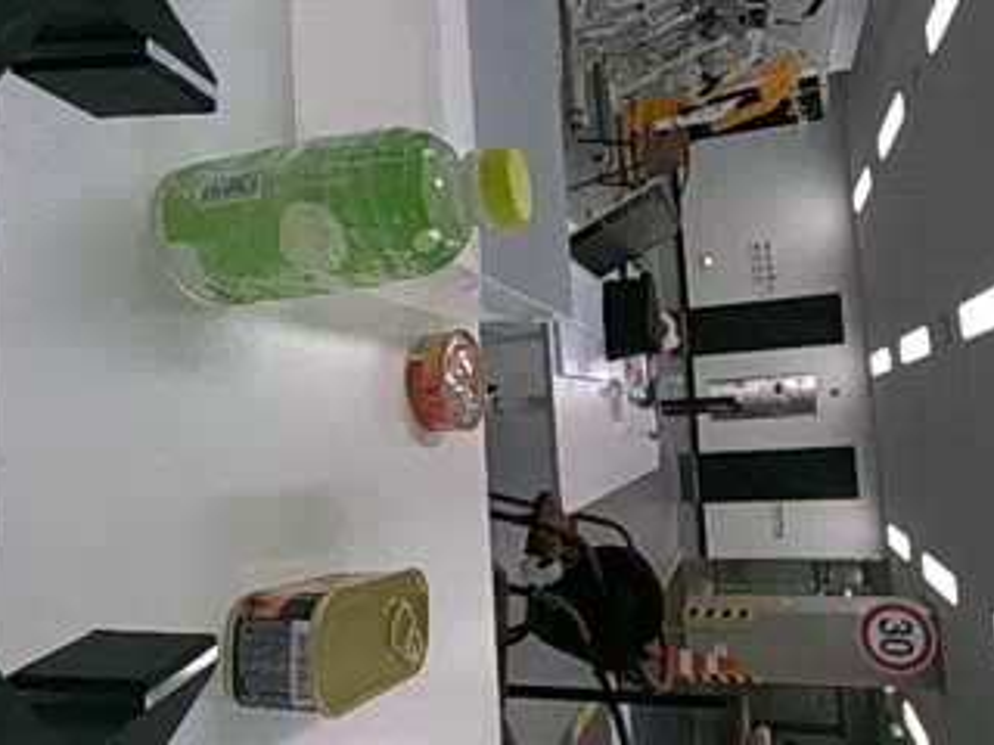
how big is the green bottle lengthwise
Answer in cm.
The overall length of the green bottle works out to 15.2 centimetres.
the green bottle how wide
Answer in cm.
Side to side, the width of the green bottle is about 6.0 centimetres.
